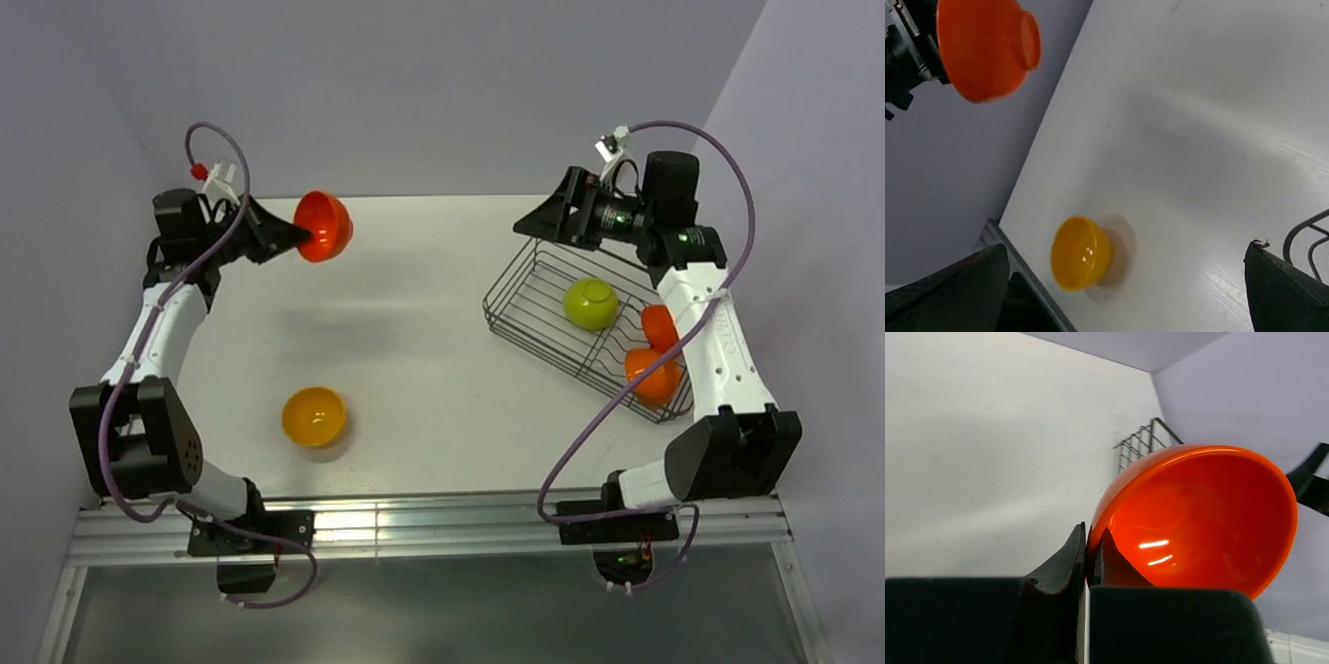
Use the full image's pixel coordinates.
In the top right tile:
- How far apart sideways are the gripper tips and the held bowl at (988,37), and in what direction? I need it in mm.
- left: 121 mm
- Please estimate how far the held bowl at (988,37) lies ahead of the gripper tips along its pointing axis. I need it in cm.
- about 23.9 cm
